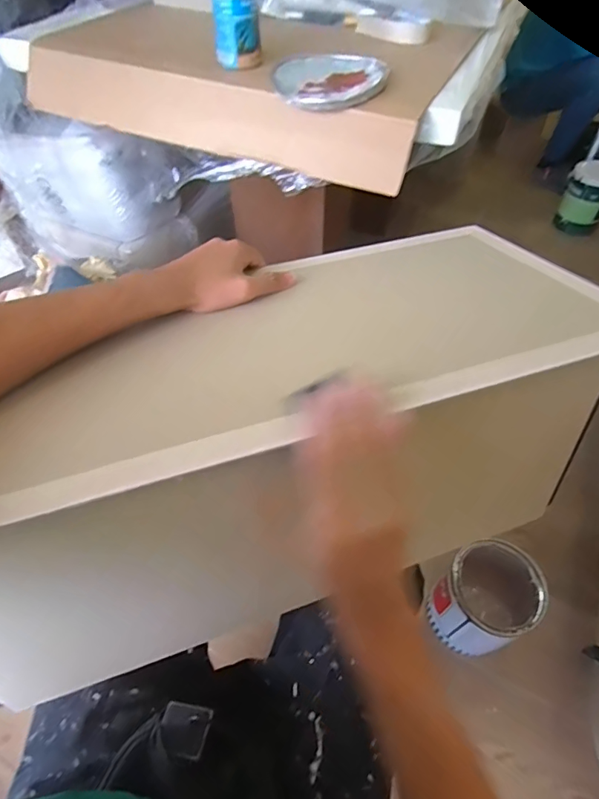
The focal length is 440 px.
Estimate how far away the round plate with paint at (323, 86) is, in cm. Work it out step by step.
Edge pixels: (271, 80), (388, 80)
Physical span ≈ 15.7 cm
Span in the image = 388 - 271 = 117 px
Depth = focal length * physical span / span in the image = 440 * 15.7 / 117 = 59.0 cm
